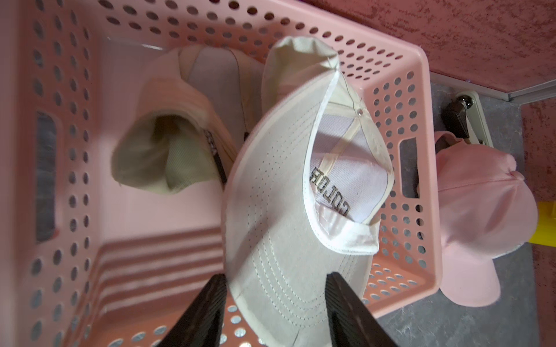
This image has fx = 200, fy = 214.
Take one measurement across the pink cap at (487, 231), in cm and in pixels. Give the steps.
True span ≈ 26.4 cm
Opposite edges: (485, 145), (490, 303)
Span in the image = √((490 - 485)² + (303 - 145)²) = 158 px
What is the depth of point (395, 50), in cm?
21.8
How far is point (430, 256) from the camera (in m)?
0.218
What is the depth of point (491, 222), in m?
0.261
